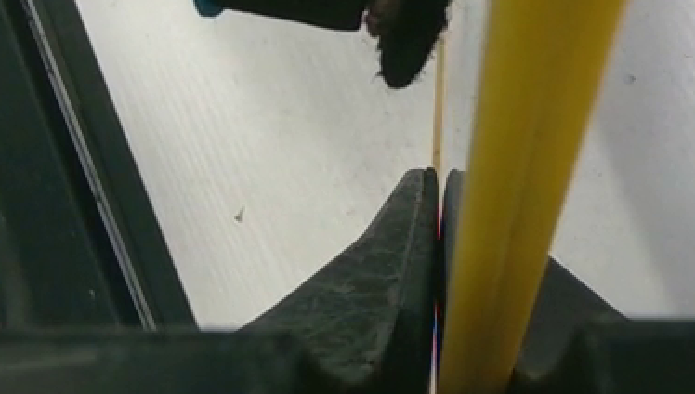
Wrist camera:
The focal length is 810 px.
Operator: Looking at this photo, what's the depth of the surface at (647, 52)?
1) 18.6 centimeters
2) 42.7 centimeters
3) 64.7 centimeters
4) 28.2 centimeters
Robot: 4
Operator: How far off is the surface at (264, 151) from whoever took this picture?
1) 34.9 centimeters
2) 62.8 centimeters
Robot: 1
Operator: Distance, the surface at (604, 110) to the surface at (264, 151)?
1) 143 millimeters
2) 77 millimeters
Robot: 1
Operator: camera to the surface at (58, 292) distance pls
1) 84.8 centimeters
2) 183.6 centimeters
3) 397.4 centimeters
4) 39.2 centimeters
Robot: 4
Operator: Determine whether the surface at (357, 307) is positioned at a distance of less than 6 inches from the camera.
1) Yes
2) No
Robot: 1
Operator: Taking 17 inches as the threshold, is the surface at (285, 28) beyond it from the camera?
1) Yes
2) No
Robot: 2
